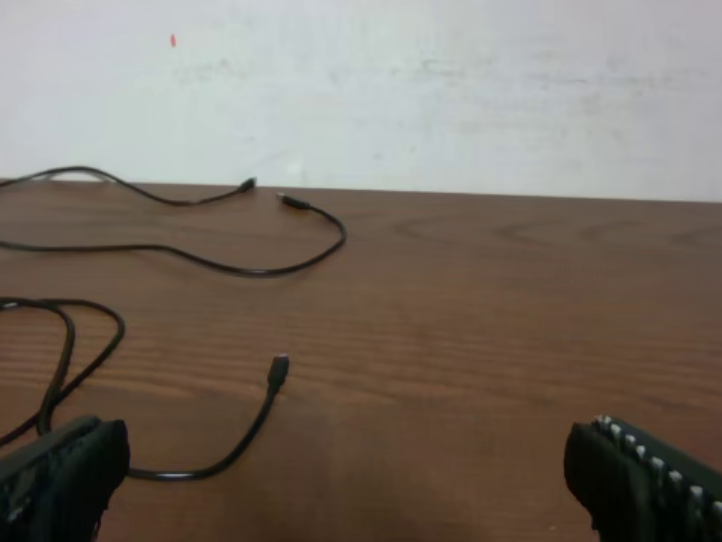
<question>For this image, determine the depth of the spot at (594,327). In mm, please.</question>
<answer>398 millimetres.</answer>
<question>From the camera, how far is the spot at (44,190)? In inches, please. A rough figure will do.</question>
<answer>23 inches.</answer>
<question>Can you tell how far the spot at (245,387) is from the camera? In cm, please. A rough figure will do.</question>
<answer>33 centimetres.</answer>
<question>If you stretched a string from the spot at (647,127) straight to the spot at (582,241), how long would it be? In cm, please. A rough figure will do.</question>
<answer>18 centimetres.</answer>
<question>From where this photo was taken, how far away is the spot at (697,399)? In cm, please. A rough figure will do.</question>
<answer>34 centimetres.</answer>
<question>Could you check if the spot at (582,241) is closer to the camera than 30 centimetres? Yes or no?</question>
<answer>No.</answer>
